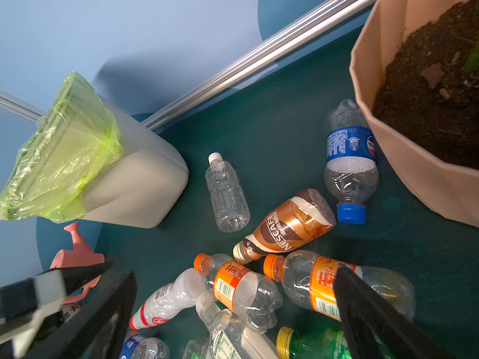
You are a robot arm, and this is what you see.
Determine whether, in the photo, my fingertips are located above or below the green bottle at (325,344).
above
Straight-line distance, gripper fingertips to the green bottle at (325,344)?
19.0cm
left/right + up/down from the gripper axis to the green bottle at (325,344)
right: 10.1cm / down: 15.6cm
